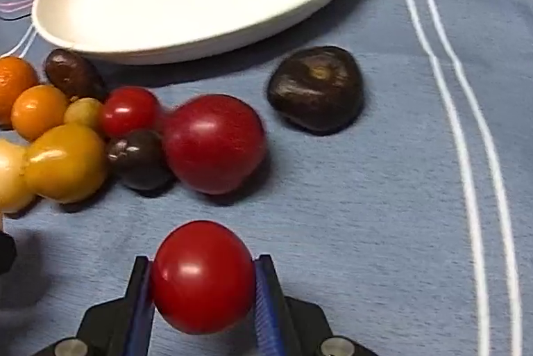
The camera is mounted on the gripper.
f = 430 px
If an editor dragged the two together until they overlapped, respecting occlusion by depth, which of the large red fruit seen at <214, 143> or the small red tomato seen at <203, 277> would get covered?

The large red fruit

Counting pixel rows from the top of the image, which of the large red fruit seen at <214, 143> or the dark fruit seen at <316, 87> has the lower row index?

The dark fruit

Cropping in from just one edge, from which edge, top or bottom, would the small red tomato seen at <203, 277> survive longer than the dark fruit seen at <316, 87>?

Top

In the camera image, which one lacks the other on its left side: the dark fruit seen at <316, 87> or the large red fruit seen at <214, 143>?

The large red fruit

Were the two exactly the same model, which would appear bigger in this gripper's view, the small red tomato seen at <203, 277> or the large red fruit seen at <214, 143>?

The small red tomato

